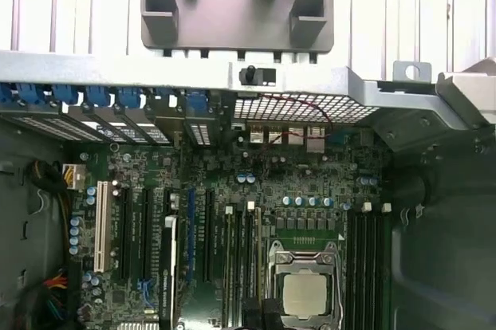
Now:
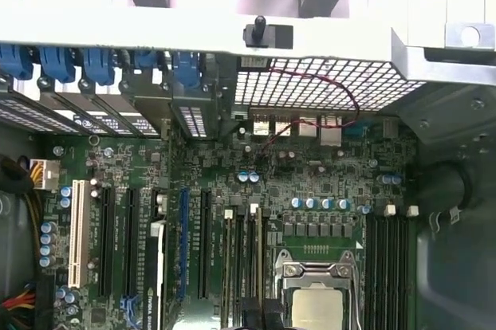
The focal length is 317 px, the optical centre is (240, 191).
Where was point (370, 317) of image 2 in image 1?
[350, 299]
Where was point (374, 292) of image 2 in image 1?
[354, 277]
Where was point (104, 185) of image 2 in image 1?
[123, 185]
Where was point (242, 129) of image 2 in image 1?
[240, 138]
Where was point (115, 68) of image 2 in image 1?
[141, 95]
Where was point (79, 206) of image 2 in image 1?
[103, 204]
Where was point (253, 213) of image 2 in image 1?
[250, 209]
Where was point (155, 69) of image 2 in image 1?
[171, 95]
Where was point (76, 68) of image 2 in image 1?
[111, 95]
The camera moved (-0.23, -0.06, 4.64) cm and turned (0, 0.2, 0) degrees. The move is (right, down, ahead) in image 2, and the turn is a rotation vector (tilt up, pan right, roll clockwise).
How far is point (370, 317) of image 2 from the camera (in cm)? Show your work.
Match in image 1: (350, 299)
Lens distortion: small
With the camera's turn undone = (350, 299) rotated by (0, -0.2, 0) degrees = (349, 299)
Disparity in x = 349 - 370 = -21 px
Pixels from centre = 349 - 240 = 109 px
Depth = (focal length · move right - pixels from centre · move ahead) / disparity = (317 · (-0.23) - 109 · 4.64) / (-21) = (-72.91 - 505.76) / (-21) = -578.67 / (-21) = 27.6 cm
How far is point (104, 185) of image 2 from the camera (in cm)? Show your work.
Match in image 1: (123, 185)
Lens distortion: small
With the camera's turn undone = (123, 185) rotated by (0, -0.2, 0) degrees = (122, 185)
Disparity in x = 122 - 104 = 18 px
Pixels from centre = 122 - 240 = -118 px
Depth = (focal length · move right - pixels from centre · move ahead) / disparity = (317 · (-0.23) - (-118) · 4.64) / 18 = (-72.91 - (-547.52)) / 18 = 474.61 / 18 = 26.4 cm
